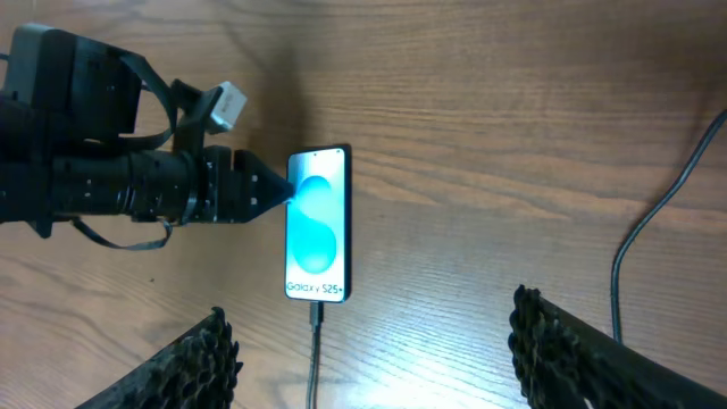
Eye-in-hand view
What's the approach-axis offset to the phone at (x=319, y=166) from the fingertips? The phone lies ahead of the gripper tips, along the gripper axis, by 29.7 cm.
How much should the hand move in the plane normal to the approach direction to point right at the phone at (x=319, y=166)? To line the gripper up with the phone at (x=319, y=166) in its own frame, it should move 4.4 cm to the left and 5.5 cm down.
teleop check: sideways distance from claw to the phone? Measured left/right from the fingertips, the phone sits 4.4 cm to the left.
